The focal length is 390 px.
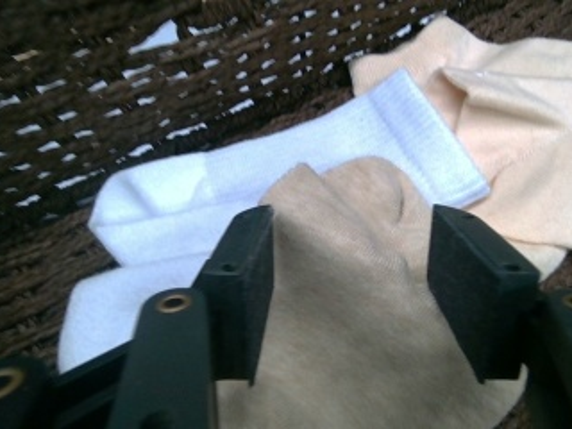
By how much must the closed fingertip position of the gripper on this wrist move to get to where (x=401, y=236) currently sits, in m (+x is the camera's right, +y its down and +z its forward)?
(0.019, -0.001, 0.006)

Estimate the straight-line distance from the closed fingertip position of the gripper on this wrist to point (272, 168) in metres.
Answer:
0.07

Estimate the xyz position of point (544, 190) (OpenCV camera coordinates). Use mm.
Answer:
(102, -10, 146)

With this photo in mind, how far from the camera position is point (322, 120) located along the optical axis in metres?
0.18

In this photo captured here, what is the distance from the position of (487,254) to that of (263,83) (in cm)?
13.7

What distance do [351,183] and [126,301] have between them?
8.8 centimetres

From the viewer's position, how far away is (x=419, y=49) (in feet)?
0.61

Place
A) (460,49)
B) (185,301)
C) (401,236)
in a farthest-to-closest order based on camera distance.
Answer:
(460,49) → (401,236) → (185,301)

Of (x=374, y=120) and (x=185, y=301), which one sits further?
(x=374, y=120)

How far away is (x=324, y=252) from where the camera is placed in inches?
3.66

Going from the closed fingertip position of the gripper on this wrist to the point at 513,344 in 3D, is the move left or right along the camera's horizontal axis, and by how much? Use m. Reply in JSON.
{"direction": "right", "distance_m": 0.026}

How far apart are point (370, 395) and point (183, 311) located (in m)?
0.05

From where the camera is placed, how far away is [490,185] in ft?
0.50

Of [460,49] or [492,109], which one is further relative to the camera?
[460,49]

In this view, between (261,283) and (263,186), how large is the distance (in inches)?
3.27

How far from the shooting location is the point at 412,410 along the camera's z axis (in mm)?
88

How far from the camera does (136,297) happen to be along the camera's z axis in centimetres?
13.6

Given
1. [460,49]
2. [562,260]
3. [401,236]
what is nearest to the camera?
[401,236]

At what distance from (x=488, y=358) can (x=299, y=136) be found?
0.408 ft

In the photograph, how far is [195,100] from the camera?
0.17 metres

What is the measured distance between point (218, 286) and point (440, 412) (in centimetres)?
5.9

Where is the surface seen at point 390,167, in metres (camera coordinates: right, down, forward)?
(0.040, -0.018, 0.144)

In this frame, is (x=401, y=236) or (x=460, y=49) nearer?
(x=401, y=236)

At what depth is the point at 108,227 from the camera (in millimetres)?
147

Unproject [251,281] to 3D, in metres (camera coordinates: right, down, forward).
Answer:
(-0.007, 0.013, 0.076)

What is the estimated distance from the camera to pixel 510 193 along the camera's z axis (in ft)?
0.49

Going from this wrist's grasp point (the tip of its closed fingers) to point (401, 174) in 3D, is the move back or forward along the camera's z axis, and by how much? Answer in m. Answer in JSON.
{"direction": "forward", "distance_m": 0.033}
